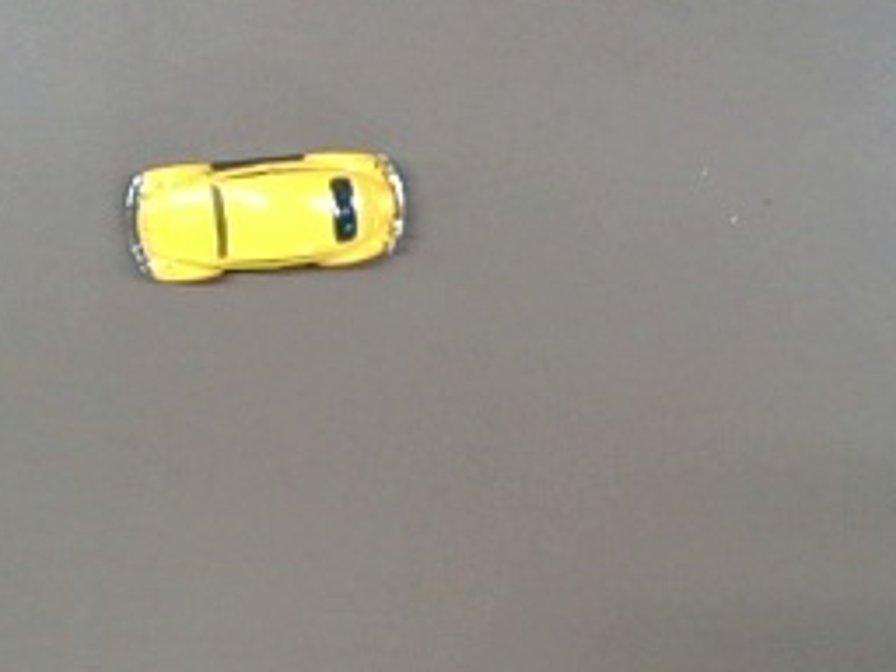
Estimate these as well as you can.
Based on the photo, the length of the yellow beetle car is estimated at 11.0 cm.
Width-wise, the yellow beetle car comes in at 4.5 cm.
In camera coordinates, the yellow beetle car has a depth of 53.7 cm.
